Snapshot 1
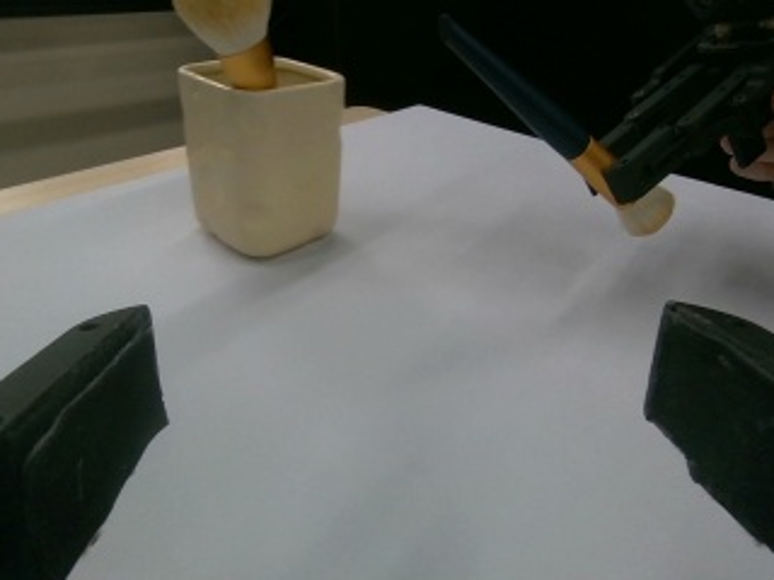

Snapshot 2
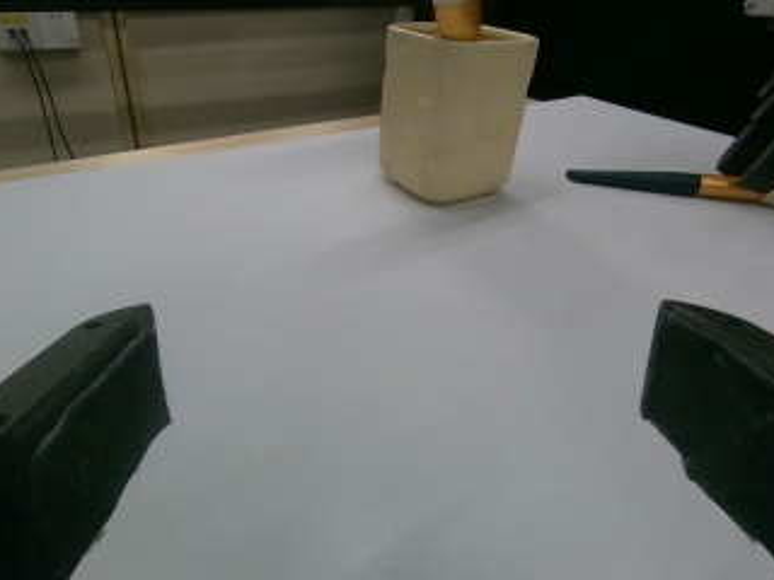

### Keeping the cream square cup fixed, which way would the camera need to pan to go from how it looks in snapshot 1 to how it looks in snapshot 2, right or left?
left

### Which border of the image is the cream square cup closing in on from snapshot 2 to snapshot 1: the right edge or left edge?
left edge

